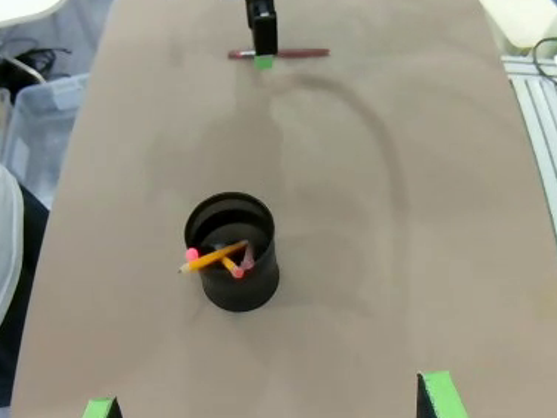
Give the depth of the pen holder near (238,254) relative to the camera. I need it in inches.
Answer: 18.9
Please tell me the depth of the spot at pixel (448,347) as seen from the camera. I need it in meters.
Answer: 0.512
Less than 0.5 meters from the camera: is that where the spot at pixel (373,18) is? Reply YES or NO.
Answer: NO
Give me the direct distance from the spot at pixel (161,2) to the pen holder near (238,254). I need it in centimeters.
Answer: 53.4
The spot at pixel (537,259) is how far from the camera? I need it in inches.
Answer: 21.9
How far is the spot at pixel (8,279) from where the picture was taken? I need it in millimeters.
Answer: 690
